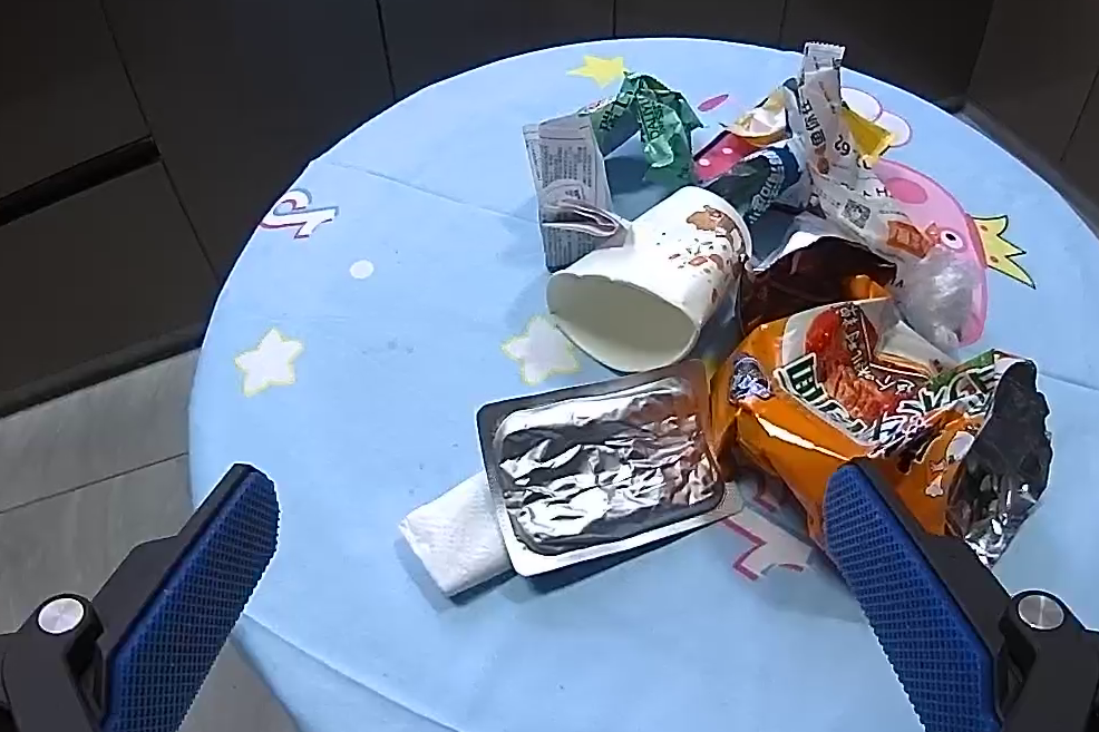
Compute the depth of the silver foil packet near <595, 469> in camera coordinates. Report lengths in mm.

Around 255 millimeters.

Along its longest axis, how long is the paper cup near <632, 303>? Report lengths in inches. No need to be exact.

It measures roughly 4 inches.

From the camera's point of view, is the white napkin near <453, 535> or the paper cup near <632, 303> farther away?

The paper cup sits farther back.

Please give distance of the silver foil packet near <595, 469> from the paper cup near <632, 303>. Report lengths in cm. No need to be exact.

That's roughly 7 centimeters.

